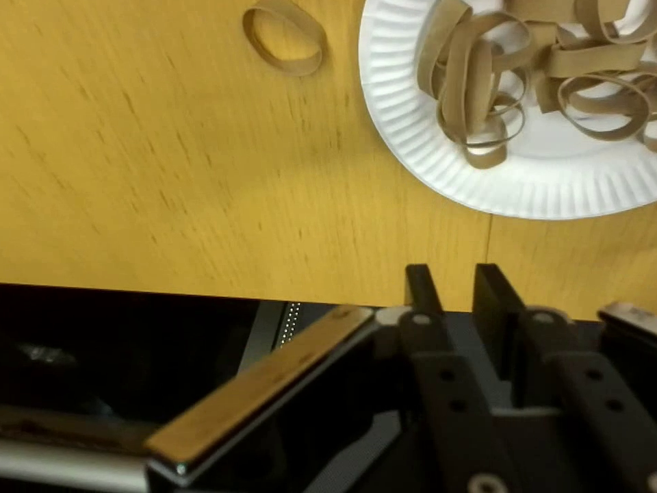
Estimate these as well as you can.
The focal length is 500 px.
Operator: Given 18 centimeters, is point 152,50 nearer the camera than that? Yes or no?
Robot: No.
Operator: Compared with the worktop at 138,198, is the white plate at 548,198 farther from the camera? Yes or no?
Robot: No.
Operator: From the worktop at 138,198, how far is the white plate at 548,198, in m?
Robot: 0.328 meters.
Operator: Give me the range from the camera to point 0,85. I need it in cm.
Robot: 37.3 centimeters.
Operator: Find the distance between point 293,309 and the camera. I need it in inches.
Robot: 20.9 inches.
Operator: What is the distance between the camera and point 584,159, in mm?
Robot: 303 millimeters.
